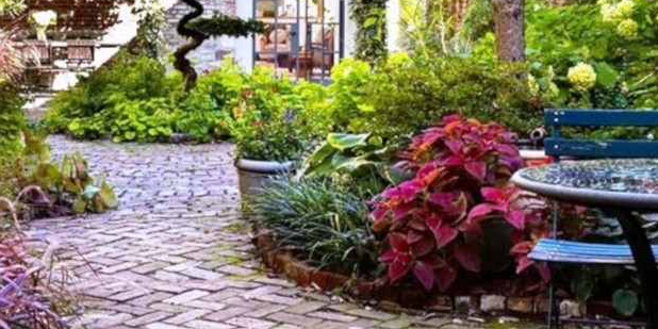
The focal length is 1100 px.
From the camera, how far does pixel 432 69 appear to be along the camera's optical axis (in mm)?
5519

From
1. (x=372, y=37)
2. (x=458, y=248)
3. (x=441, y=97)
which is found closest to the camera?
(x=458, y=248)

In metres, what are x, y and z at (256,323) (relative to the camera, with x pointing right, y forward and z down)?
(-0.28, 4.22, 0.60)

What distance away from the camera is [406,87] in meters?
5.40

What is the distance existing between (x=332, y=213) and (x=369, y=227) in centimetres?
33

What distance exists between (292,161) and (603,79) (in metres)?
1.87

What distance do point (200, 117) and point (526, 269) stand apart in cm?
778

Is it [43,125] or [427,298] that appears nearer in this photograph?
[427,298]

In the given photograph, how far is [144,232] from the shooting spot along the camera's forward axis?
6.14m

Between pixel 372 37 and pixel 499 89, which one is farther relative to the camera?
pixel 372 37

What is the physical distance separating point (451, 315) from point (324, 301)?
54 centimetres

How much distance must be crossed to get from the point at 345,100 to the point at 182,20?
7.15m

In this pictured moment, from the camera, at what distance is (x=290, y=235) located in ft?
17.0

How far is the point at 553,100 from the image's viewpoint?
556cm

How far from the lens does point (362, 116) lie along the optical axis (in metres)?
5.86

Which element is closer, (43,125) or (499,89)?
(499,89)

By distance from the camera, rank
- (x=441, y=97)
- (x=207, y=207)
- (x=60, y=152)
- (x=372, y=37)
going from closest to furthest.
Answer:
(x=441, y=97)
(x=207, y=207)
(x=60, y=152)
(x=372, y=37)

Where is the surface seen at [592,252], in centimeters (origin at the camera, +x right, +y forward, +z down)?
(81, 345, 27)

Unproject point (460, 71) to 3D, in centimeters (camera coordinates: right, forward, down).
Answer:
(64, 542, -46)

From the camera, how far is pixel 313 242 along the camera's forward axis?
5060mm

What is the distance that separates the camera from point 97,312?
14.2 feet

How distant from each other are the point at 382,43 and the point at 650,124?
13067mm

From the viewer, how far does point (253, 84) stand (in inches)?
495
